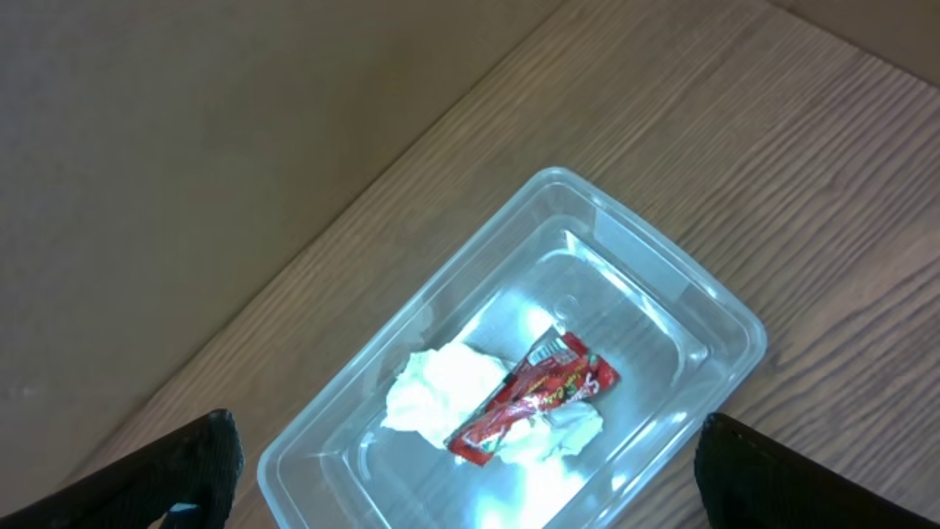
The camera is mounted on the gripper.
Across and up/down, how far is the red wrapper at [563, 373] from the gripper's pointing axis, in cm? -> 7cm to the right, then 16cm down.
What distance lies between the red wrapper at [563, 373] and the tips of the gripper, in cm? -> Approx. 28cm.
